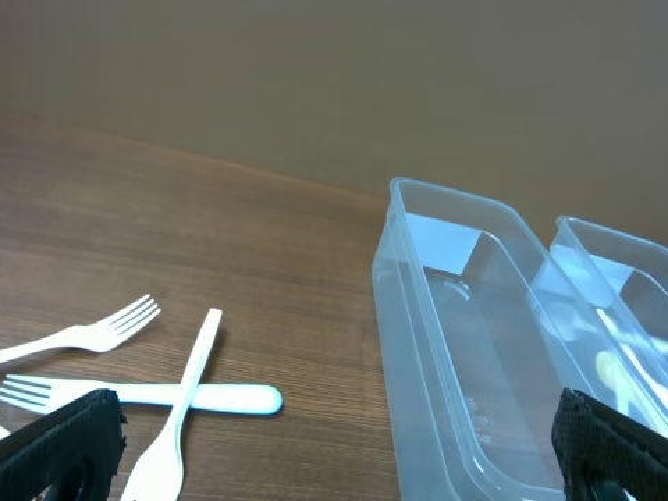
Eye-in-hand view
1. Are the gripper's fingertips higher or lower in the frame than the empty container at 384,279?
lower
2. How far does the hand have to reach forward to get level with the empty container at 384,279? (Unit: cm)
28.4 centimeters
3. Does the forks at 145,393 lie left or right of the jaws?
left
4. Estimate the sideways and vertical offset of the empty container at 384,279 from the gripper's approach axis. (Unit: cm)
right 3.9 centimeters, then down 12.9 centimeters
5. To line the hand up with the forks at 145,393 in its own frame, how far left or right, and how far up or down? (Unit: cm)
left 11.9 centimeters, then down 12.5 centimeters
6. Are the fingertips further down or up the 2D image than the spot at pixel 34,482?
up
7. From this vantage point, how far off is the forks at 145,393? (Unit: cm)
27.3 centimeters
